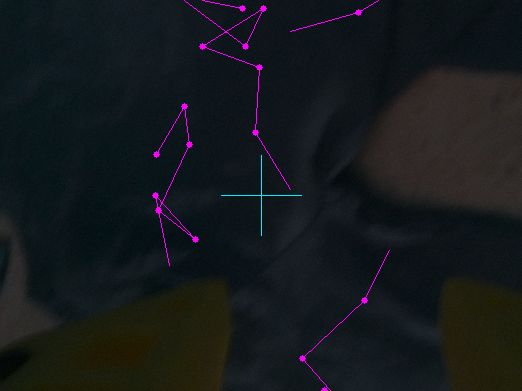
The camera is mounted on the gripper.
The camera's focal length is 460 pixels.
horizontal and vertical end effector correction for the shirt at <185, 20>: left: 83 mm, then up: 12 mm
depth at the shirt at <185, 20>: 263 mm
